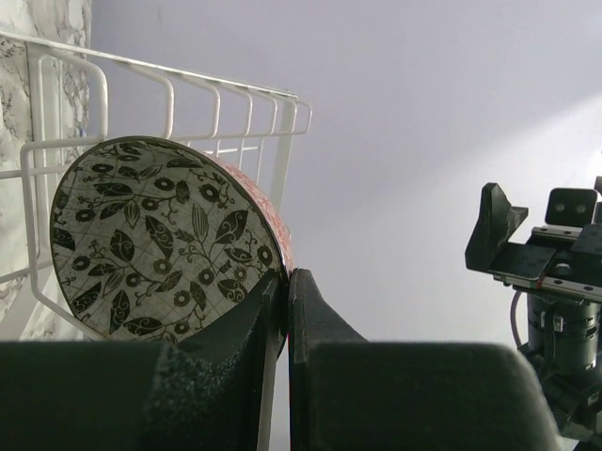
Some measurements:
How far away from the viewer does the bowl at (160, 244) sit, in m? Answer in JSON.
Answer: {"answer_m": 0.185}
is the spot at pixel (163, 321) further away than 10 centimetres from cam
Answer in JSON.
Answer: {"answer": true}
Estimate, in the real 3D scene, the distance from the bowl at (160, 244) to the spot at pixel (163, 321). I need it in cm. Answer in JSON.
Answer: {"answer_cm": 3.9}
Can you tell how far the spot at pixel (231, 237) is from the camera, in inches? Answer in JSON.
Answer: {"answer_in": 7.0}
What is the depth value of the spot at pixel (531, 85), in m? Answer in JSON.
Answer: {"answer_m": 0.672}
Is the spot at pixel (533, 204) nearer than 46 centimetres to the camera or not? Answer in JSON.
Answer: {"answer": false}
